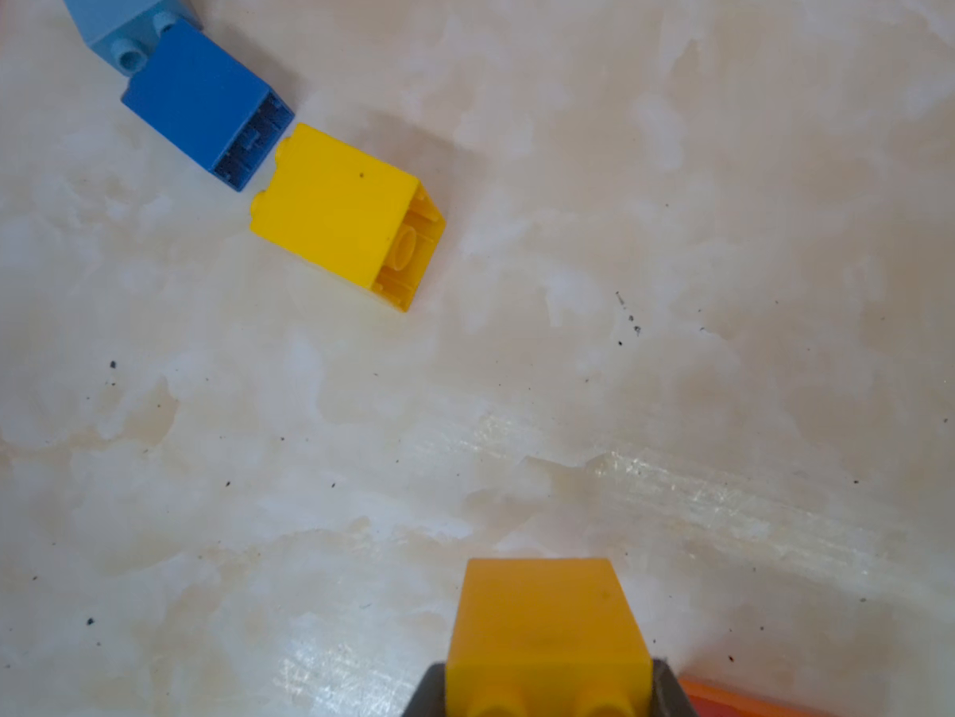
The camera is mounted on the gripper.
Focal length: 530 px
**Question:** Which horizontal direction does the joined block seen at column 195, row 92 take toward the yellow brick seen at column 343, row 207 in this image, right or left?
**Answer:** right

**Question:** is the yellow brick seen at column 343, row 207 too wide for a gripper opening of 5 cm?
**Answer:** no

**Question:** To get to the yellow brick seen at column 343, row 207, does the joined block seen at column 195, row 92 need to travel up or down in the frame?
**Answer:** down

